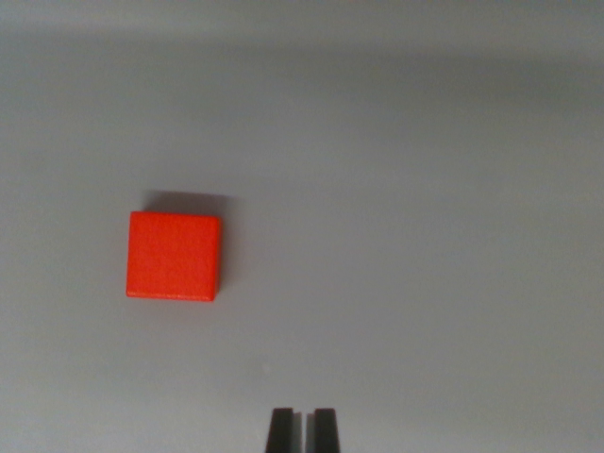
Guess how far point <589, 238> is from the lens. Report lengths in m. 0.321
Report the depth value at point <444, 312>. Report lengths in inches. 12.6
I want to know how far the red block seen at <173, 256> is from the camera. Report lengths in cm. 29.3
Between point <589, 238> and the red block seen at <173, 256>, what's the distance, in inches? 8.9
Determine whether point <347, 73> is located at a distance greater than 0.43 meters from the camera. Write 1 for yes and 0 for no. 0
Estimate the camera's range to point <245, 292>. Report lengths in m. 0.316
